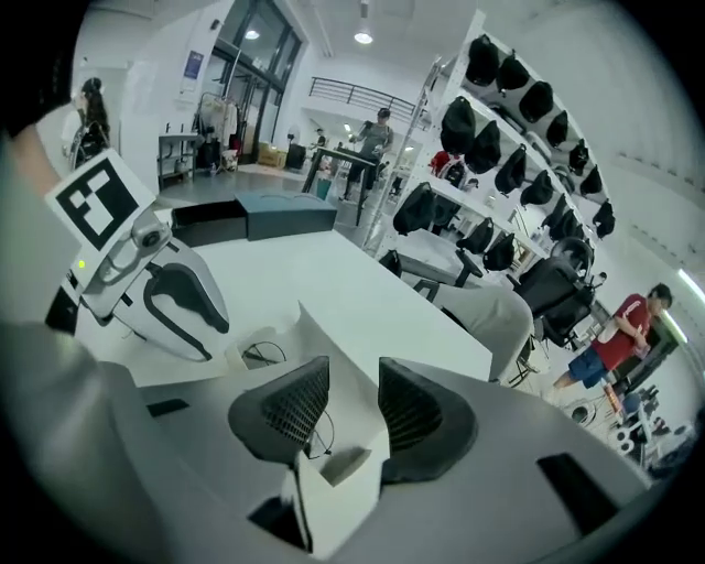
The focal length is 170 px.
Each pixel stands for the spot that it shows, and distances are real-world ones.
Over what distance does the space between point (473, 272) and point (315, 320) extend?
35.13 inches

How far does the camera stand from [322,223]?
0.45 m

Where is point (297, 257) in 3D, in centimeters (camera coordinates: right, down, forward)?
(-11.7, -4.3, 34.1)

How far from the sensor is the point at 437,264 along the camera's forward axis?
0.93 metres

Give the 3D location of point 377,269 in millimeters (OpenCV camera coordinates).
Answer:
(56, -20, 395)

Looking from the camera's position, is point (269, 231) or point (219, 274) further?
point (269, 231)

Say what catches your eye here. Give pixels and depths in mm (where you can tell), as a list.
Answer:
- mezzanine railing [354, 95]
- raised lid [332, 346]: 209 mm

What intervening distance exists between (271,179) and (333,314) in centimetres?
407.8

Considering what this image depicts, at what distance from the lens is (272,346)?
0.601 feet

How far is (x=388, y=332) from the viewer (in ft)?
0.84

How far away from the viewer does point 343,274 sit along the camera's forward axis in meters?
0.34

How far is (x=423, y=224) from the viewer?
0.71 metres

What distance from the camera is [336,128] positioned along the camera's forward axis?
4.56 metres

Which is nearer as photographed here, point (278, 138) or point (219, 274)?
point (219, 274)

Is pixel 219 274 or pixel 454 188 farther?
pixel 454 188

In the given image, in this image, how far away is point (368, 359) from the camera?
21.0cm

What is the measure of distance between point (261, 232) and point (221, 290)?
169 millimetres

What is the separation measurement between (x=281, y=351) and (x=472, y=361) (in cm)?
31.3
